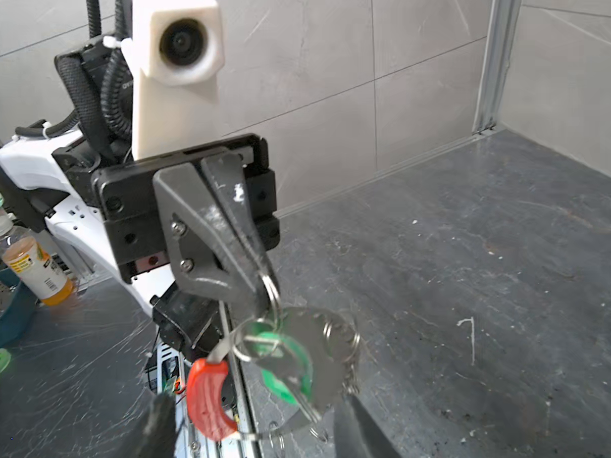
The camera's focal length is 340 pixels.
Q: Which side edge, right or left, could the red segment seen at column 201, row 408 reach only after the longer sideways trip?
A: right
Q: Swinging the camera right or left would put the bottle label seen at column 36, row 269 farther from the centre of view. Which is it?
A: right
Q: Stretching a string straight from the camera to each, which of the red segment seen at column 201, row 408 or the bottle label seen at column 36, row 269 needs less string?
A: the red segment
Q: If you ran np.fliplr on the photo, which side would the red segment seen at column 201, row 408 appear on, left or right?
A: right
